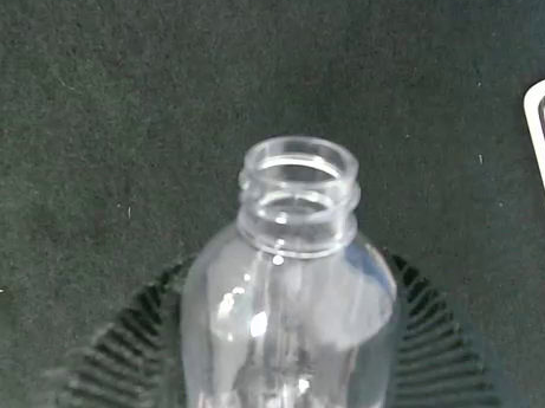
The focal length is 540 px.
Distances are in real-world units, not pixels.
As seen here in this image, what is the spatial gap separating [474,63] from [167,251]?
0.13m

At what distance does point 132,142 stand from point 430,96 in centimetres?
10.7

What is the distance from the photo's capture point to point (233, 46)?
0.18 metres

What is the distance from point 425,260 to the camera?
0.20 m

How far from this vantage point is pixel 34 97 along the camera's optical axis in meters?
0.18

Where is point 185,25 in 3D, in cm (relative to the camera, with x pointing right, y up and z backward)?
(-2.9, 6.0, -18.1)

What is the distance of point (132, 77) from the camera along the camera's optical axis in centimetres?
18.2

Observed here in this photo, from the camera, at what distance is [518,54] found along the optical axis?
0.641ft

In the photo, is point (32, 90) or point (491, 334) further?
point (491, 334)

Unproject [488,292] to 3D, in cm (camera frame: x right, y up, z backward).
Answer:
(8.4, -3.5, -20.9)

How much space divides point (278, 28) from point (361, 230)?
78 millimetres

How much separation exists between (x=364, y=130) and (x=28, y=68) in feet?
0.38

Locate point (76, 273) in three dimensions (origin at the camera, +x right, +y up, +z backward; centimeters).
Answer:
(-6.9, -2.5, -19.0)

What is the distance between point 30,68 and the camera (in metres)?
0.18

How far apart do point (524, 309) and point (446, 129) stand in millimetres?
79

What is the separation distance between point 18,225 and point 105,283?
0.04m

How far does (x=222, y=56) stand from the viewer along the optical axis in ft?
0.60

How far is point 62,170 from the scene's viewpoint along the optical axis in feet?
0.60

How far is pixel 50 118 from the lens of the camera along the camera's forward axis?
7.11 inches
